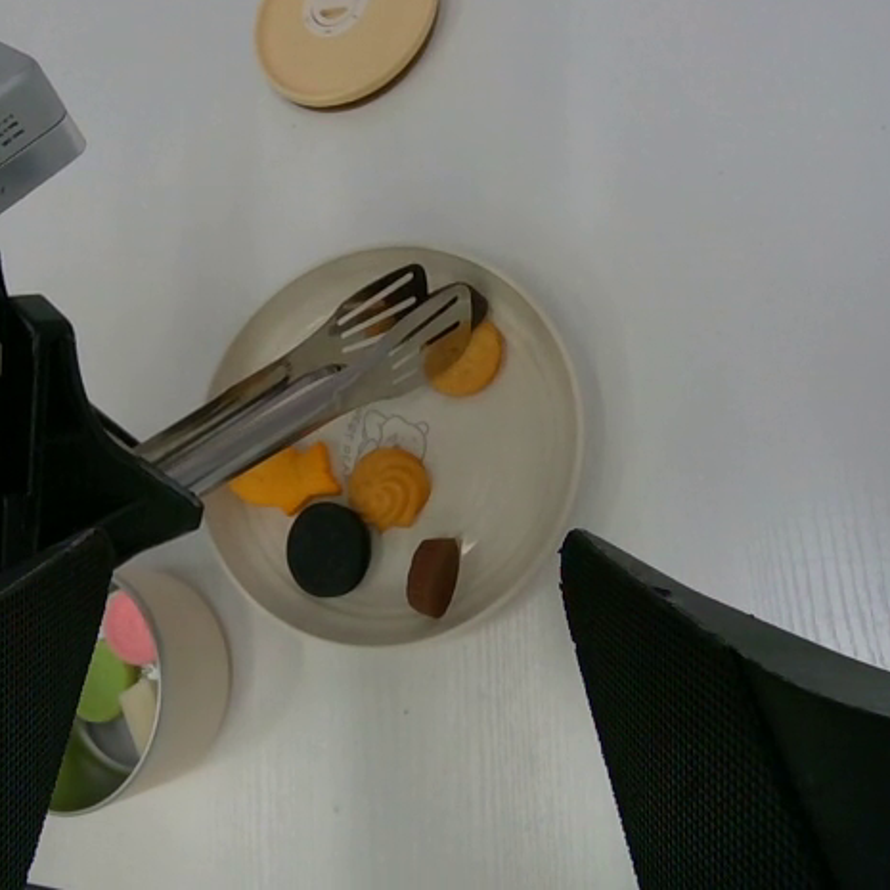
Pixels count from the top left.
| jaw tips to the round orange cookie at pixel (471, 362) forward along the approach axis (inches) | 7.0 |
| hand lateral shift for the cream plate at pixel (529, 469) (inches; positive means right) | 3.5 |
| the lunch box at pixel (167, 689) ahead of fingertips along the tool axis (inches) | 2.0 |
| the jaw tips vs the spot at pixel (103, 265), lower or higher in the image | lower |
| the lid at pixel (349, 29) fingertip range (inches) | 14.9 |
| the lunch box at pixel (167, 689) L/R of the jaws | left |
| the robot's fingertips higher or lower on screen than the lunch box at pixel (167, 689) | higher |
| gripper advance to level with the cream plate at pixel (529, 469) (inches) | 5.2 |
